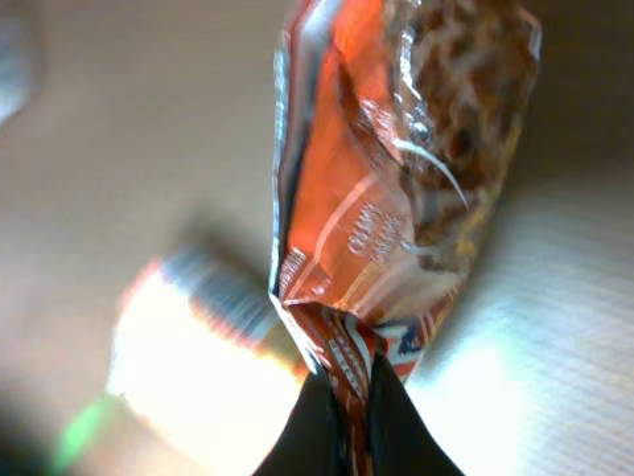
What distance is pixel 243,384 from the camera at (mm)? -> roughly 144 mm
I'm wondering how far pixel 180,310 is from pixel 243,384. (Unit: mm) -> roughly 32 mm
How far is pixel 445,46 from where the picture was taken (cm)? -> roughly 7.8 cm
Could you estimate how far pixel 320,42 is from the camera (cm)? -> roughly 8.2 cm
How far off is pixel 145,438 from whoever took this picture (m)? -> roughly 0.257 m
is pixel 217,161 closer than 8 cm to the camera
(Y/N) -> N
